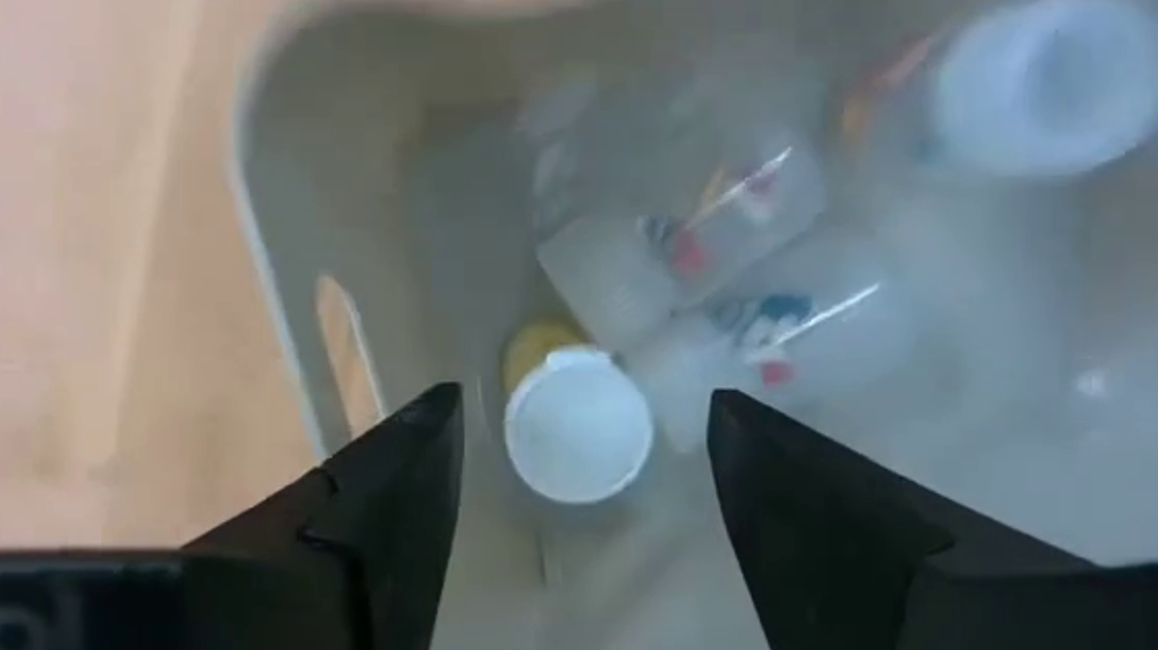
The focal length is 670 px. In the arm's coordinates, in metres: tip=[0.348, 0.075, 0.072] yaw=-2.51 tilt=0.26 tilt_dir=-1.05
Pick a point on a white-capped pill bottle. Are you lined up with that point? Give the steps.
White-capped pill bottle: at (579, 426)
Going straight down, the gripper lands at: (592, 413)
Gap right in the image ~ -0.003 m
Gap up in the image ~ -0.002 m
Image right, in the arm's axes = (cos(yaw), sin(yaw)) = (cos(-2.51), sin(-2.51)) = (-0.807, -0.590)
Image up, in the arm's axes = (-sin(yaw), cos(yaw)) = (0.590, -0.807)
Move = gap right * image right + gap up * image up = -0.003 * (-0.807, -0.590) + (-0.002) * (0.590, -0.807) = (0.001, 0.003) m
New position = tip + move = (0.348, 0.075) + (0.001, 0.003) = (0.349, 0.078) m
Distance to move = sqrt(0.001**2 + 0.003**2) = 0.003 m
Lined up (within 0.02 m)? 0.003 < 0.02, so yes
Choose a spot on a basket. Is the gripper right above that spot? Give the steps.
Basket: at (283, 240)
Going straight down, the gripper lands at: (592, 413)
Gap right in the image ~ -0.048 m
Gap up in the image ~ 0.030 m
Image right, in the arm's axes = (cos(yaw), sin(yaw)) = (cos(-2.51), sin(-2.51)) = (-0.807, -0.590)
Image up, in the arm's axes = (-sin(yaw), cos(yaw)) = (0.590, -0.807)
Move = gap right * image right + gap up * image up = -0.048 * (-0.807, -0.590) + 0.030 * (0.590, -0.807) = (0.056, 0.004) m
New position = tip + move = (0.348, 0.075) + (0.056, 0.004) = (0.404, 0.079) m
Distance to move = sqrt(0.056**2 + 0.004**2) = 0.056 m
Lined up (within 0.02 m)? 0.056 >= 0.02, so no
